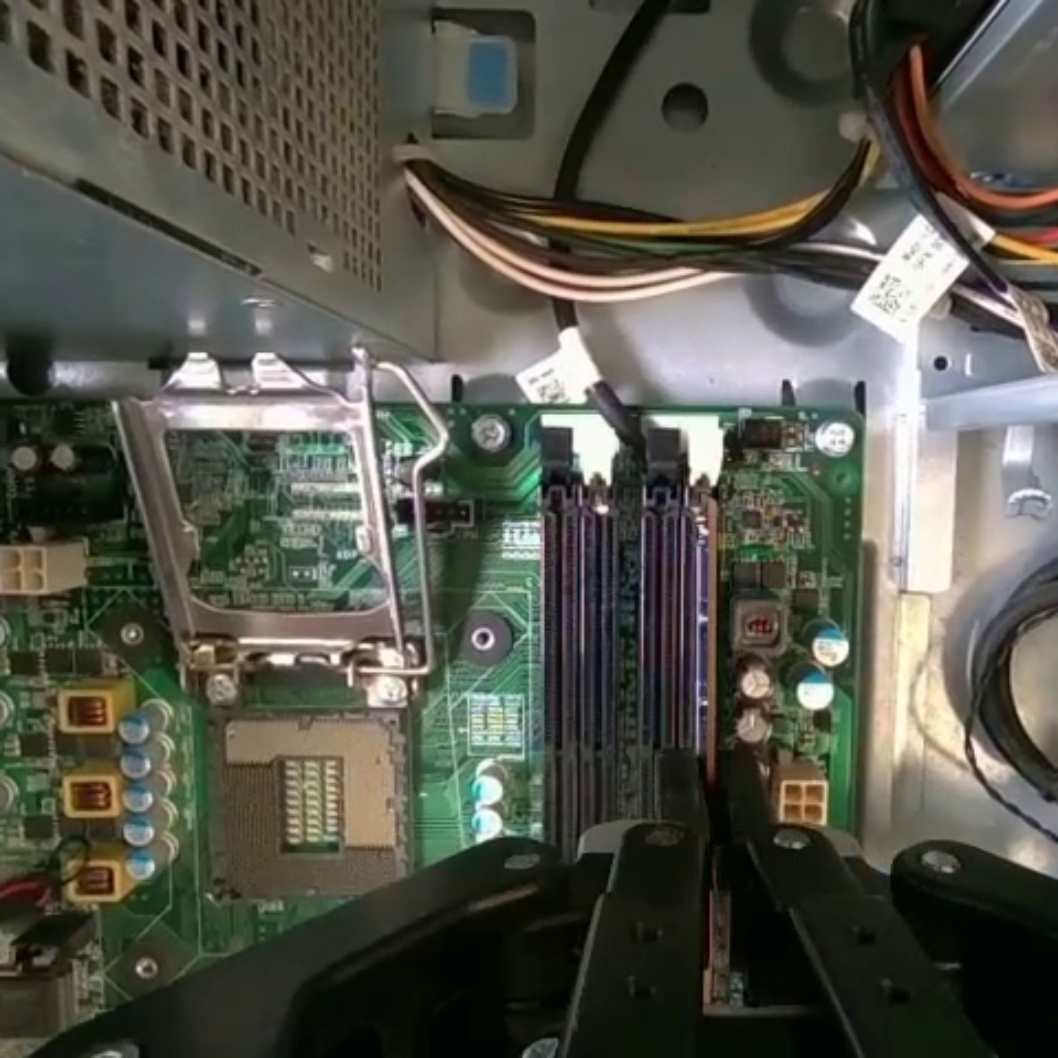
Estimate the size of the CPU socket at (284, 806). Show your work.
True size: about 4.2 cm
Endpoints: (210, 806), (404, 806)
Size in pixels = 404 - 210 = 194 px
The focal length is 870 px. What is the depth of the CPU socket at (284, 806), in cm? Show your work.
Depth = focal length * true size / size in pixels = 870 * 4.2 / 194 = 18.8 cm
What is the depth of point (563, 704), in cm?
18.0
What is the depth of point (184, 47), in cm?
8.2
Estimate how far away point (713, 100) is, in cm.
18.5
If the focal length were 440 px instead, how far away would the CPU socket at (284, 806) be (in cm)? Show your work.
Depth = focal length * true size / size in pixels = 440 * 4.2 / 194 = 9.5 cm
